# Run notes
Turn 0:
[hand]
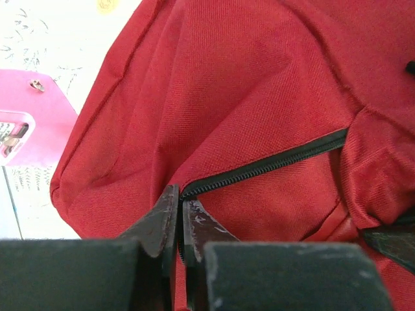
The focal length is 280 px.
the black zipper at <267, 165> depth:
16cm
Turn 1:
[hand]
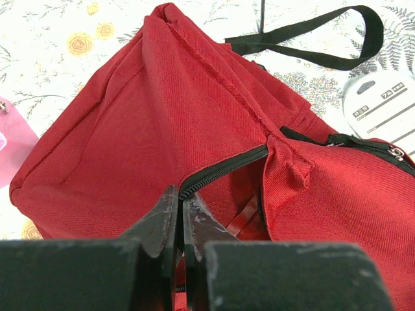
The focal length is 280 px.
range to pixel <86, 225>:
23cm
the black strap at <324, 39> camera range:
39cm
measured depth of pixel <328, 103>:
38cm
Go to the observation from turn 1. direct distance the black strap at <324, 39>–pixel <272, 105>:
19cm
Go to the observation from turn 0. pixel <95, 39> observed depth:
33cm
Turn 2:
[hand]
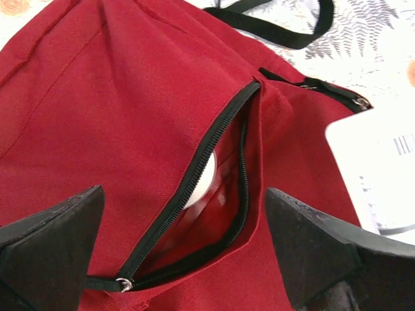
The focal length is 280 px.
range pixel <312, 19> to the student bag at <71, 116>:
34cm
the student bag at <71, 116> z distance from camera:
23cm
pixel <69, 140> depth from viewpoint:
22cm
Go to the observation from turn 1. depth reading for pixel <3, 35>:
37cm
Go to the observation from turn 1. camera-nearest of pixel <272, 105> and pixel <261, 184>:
pixel <261, 184>
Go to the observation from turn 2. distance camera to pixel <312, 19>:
38cm
